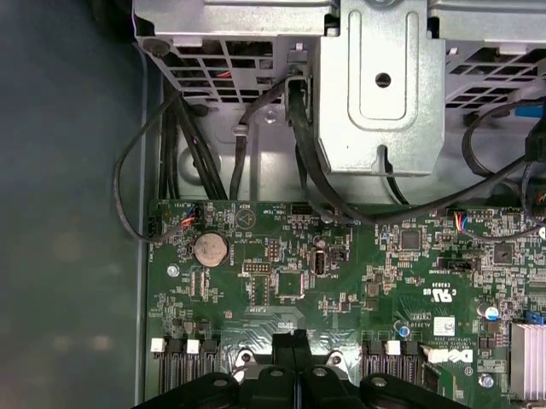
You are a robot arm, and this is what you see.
Q1. So how far away from us is the drive cage @ [380, 85] in this picture? Round it. Say it as you would aloud.
A1. thirteen centimetres

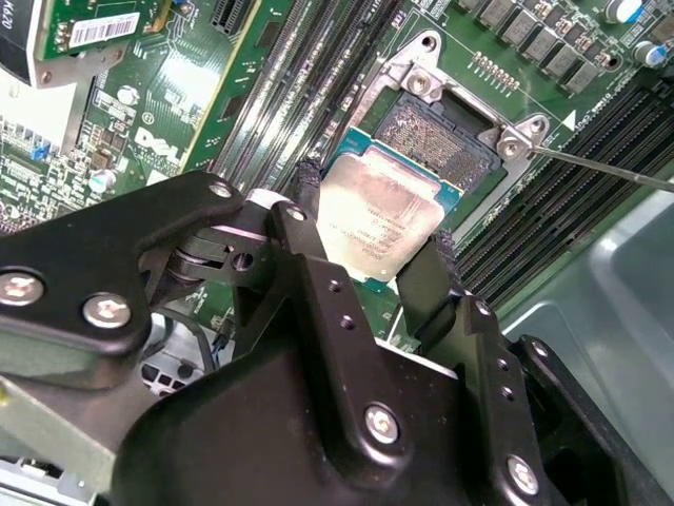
Q2. So how far away from us is the cpu @ [383, 206] in this picture? Round it. Say it as you would aloud.
A2. fourteen centimetres

